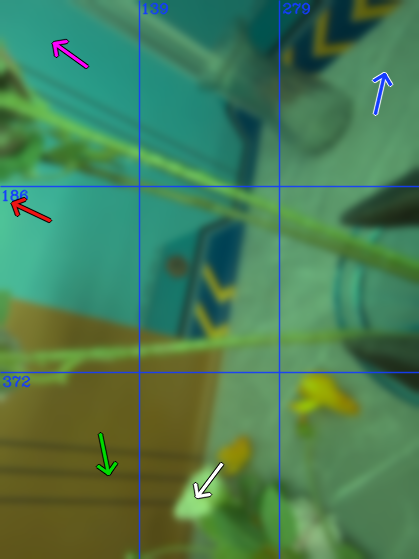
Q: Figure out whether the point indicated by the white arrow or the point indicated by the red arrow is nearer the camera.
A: the point indicated by the white arrow
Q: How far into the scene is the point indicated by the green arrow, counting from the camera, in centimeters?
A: 49.0 cm
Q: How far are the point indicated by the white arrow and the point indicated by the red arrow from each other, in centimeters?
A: 50.2 cm
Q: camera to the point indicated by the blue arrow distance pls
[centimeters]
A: 49.0 cm
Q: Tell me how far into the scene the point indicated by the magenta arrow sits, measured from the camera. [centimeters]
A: 56.4 cm
